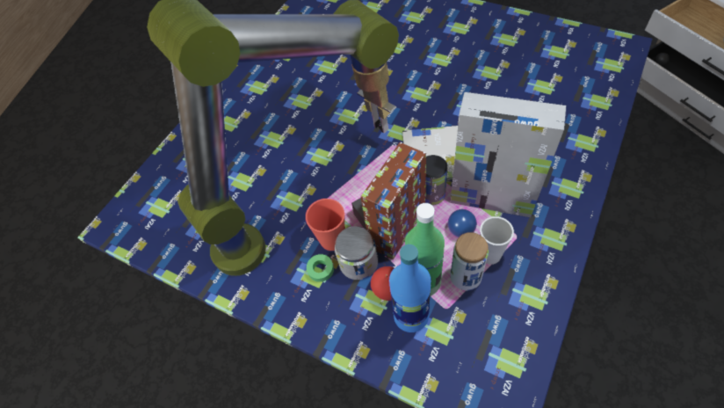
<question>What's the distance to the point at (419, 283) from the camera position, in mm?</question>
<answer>854 mm.</answer>
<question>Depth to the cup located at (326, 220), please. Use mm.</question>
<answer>1149 mm.</answer>
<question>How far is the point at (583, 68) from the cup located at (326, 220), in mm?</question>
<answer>873 mm.</answer>
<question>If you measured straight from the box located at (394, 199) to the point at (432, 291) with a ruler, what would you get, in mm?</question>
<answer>241 mm.</answer>
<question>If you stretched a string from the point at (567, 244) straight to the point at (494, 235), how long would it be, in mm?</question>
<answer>177 mm.</answer>
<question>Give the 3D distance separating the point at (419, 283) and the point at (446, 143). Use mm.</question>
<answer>530 mm.</answer>
